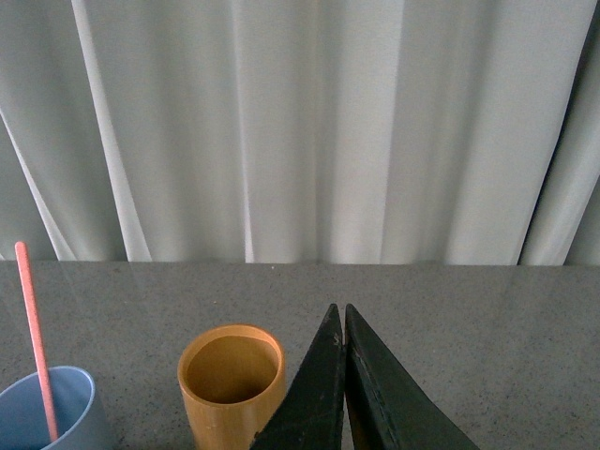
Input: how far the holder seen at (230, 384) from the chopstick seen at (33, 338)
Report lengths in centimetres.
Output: The distance from the holder seen at (230, 384) to the chopstick seen at (33, 338) is 16.1 cm.
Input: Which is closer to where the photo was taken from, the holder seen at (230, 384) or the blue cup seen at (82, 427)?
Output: Of the holder seen at (230, 384) and the blue cup seen at (82, 427), the one in front from the camera's view is the blue cup.
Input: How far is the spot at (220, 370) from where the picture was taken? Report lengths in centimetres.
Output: The spot at (220, 370) lies at roughly 32.0 cm from the camera.
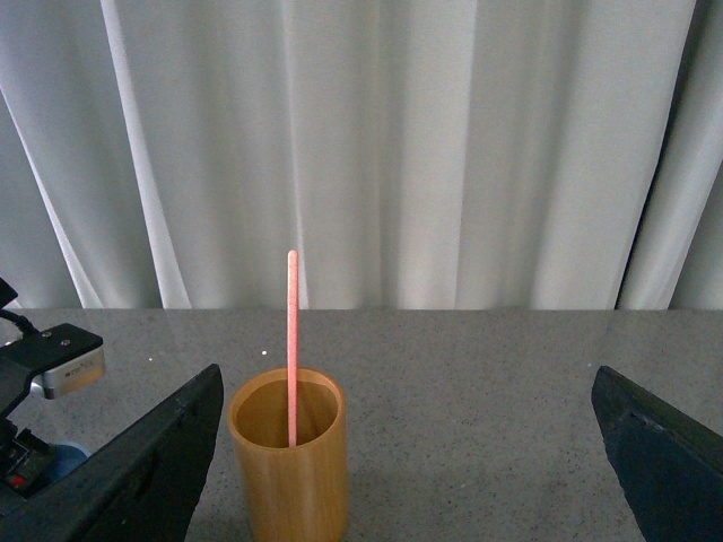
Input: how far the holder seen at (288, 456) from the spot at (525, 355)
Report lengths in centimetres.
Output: The distance from the holder seen at (288, 456) to the spot at (525, 355) is 36.6 cm.
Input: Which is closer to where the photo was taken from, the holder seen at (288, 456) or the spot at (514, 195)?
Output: Of the holder seen at (288, 456) and the spot at (514, 195), the one in front from the camera's view is the holder seen at (288, 456).
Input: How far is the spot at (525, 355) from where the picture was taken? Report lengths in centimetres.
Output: The spot at (525, 355) lies at roughly 54.9 cm from the camera.
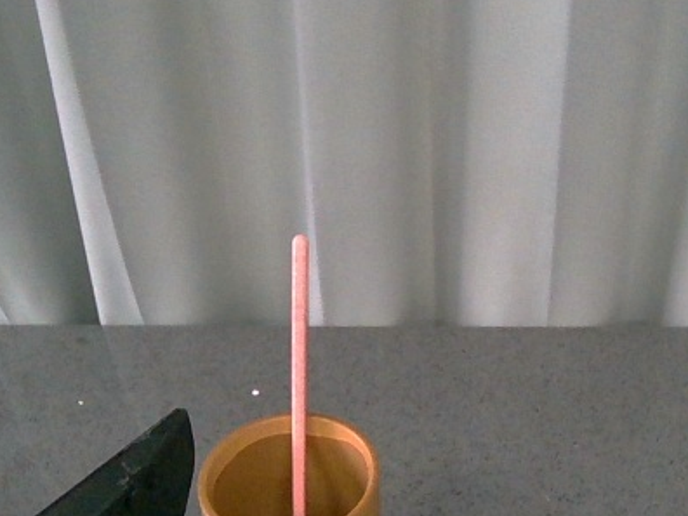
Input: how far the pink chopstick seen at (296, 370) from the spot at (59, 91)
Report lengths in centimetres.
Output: The distance from the pink chopstick seen at (296, 370) to the spot at (59, 91) is 33.9 cm.
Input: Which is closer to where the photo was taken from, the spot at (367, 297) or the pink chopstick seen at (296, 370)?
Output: Of the spot at (367, 297) and the pink chopstick seen at (296, 370), the one in front from the camera's view is the pink chopstick seen at (296, 370).
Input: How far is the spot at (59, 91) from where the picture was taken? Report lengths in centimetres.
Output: The spot at (59, 91) lies at roughly 54.9 cm from the camera.
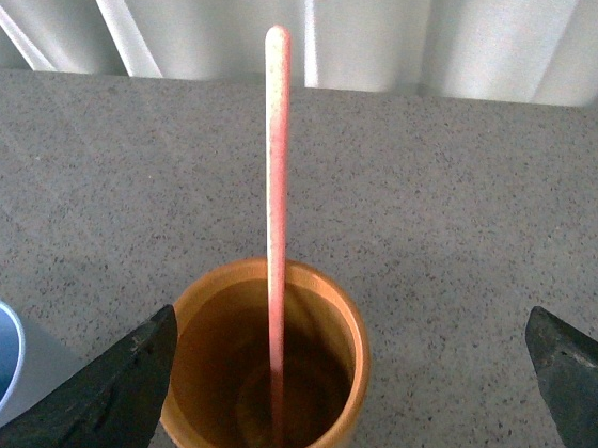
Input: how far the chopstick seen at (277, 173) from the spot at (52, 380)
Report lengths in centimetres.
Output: The distance from the chopstick seen at (277, 173) to the spot at (52, 380) is 15.1 cm.
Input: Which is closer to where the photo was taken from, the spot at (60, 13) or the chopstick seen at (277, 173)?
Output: Of the spot at (60, 13) and the chopstick seen at (277, 173), the one in front from the camera's view is the chopstick seen at (277, 173).
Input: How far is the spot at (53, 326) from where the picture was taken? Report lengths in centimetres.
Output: The spot at (53, 326) lies at roughly 30.7 cm from the camera.
